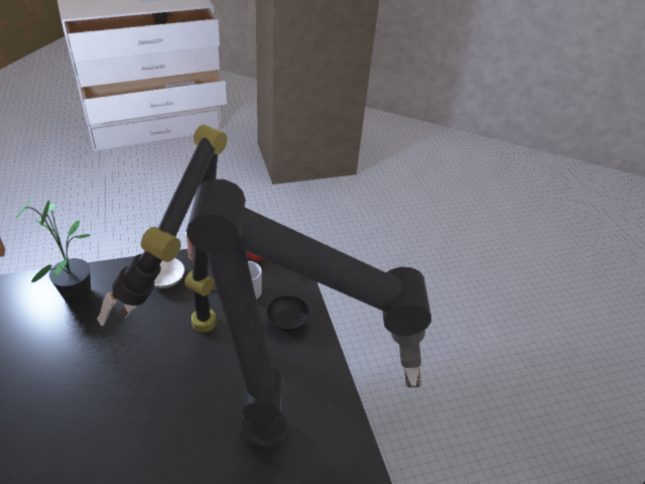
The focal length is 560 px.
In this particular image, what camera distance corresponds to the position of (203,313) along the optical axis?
1.68 metres

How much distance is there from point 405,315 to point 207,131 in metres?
0.67

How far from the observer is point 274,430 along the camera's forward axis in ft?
4.80

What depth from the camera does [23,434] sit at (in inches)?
56.77

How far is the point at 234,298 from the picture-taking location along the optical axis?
1.09 meters

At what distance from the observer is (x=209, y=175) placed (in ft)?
4.65

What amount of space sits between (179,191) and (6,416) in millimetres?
805

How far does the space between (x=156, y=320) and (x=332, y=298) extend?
1.08m

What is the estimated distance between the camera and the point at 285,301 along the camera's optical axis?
180.9cm

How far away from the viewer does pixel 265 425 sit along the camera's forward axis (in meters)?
1.41

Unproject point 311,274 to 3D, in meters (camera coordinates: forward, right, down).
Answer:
(1.030, -0.019, 0.060)

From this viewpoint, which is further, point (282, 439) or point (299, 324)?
point (299, 324)

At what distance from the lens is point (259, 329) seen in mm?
1189

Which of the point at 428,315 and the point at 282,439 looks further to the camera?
the point at 282,439

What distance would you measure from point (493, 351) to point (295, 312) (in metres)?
1.13

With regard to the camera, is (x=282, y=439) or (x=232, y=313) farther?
(x=282, y=439)

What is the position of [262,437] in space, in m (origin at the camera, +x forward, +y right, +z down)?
(1.446, -0.154, 0.502)
